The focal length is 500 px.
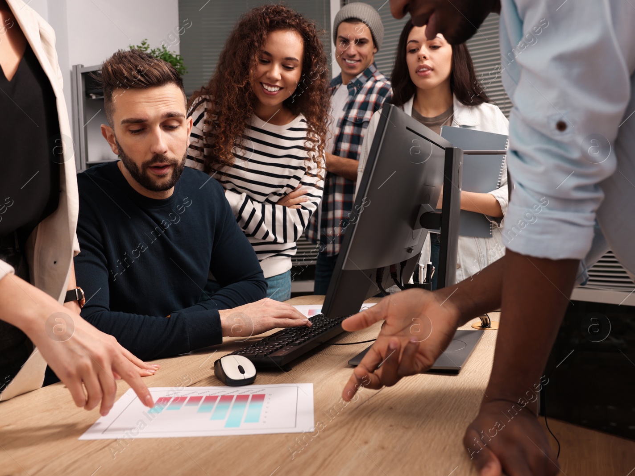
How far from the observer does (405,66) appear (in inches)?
82.6

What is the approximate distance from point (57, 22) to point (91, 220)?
8.06 ft

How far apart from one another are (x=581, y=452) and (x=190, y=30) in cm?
366

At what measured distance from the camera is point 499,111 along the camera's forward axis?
2049mm

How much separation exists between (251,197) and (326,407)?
1.11 meters

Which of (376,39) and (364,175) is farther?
(376,39)

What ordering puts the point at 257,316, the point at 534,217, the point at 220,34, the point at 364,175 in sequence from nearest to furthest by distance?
the point at 534,217
the point at 364,175
the point at 257,316
the point at 220,34

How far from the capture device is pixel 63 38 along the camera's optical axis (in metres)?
3.11

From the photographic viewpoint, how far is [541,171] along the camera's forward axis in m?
0.51

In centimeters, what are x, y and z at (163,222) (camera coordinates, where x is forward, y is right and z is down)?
(135, -41, -4)

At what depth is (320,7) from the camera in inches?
144

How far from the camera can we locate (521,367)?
562 mm

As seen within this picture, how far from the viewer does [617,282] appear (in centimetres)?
263

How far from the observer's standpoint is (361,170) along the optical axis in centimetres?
185

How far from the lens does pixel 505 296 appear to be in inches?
21.9

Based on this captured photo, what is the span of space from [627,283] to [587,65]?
101 inches

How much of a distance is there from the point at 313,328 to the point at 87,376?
529 millimetres

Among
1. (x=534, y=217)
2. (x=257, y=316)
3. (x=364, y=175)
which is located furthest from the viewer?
(x=257, y=316)

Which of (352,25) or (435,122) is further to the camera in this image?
(352,25)

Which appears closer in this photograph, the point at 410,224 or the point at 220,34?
the point at 410,224

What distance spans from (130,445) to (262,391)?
0.70 feet

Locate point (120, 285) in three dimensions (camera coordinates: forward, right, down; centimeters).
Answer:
(125, -48, 12)

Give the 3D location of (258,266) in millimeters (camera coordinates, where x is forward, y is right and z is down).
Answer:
(1527, -179, 86)
